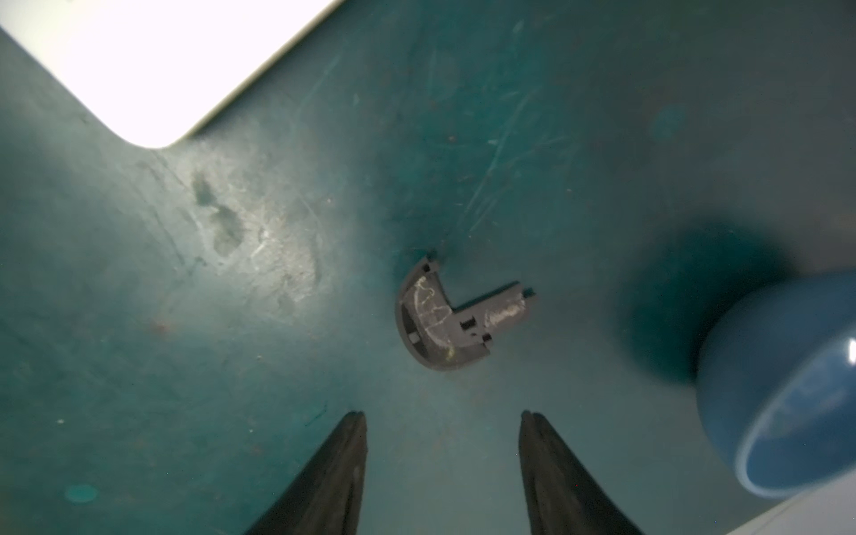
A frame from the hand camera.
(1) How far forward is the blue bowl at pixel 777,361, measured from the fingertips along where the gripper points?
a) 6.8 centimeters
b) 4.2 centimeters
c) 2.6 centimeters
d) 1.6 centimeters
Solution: b
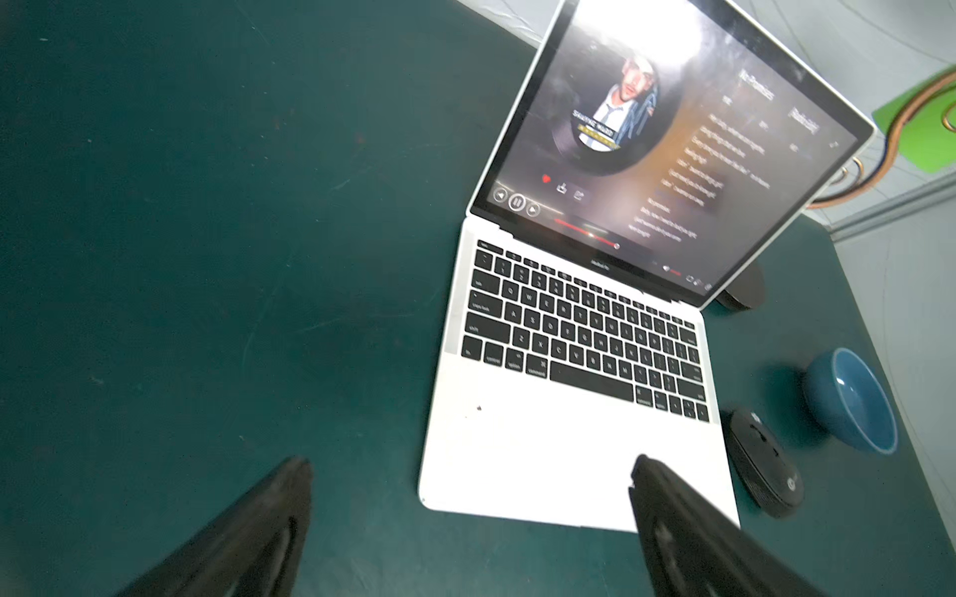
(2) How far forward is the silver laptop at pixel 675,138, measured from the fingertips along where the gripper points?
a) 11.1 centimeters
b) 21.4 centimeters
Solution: b
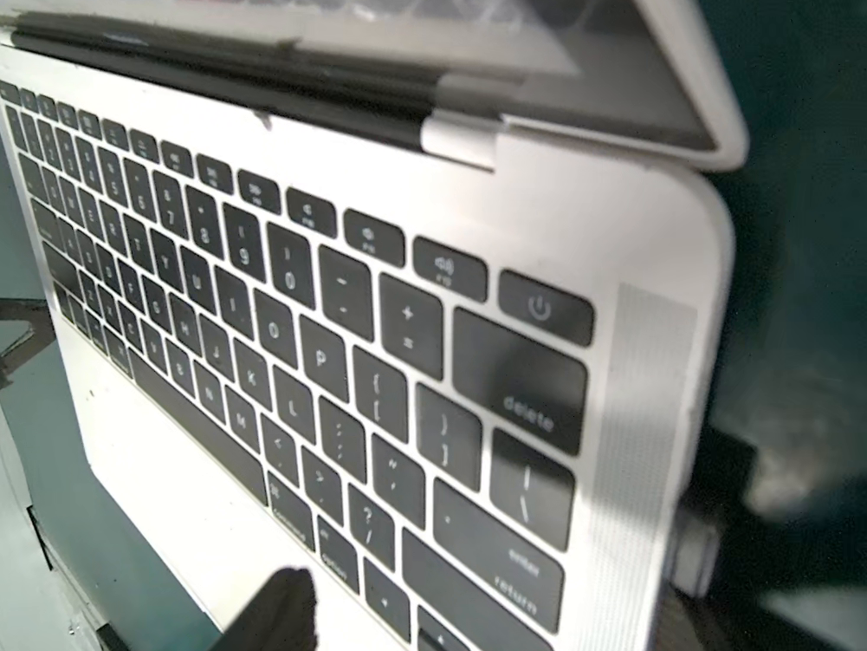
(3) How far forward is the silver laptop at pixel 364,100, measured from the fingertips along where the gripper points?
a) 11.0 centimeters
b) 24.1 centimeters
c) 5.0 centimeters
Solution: c
